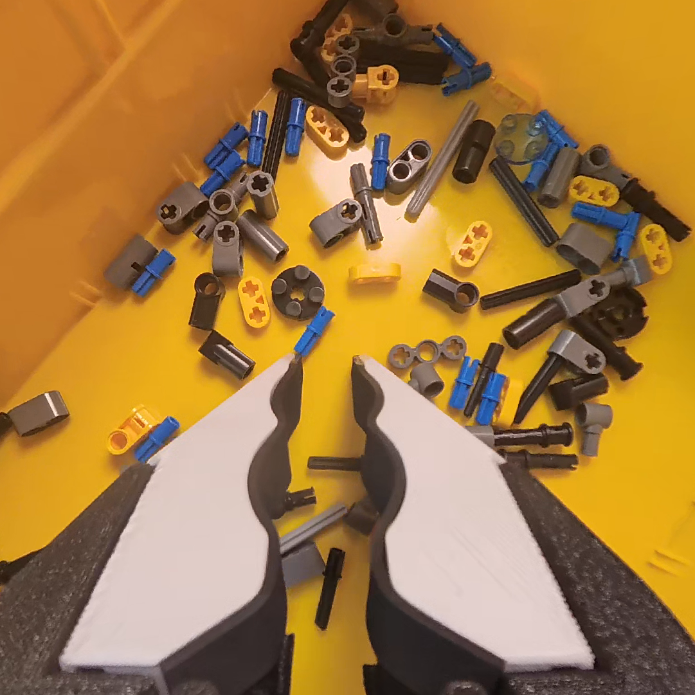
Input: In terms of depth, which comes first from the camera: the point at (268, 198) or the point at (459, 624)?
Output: point at (459, 624)
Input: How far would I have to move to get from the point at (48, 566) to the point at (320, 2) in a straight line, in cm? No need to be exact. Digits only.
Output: 17
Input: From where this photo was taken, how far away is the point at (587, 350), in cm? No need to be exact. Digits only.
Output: 15
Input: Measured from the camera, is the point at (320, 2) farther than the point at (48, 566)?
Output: yes
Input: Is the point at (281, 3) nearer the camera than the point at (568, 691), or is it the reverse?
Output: point at (568, 691)
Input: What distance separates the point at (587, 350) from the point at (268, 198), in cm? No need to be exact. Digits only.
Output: 10
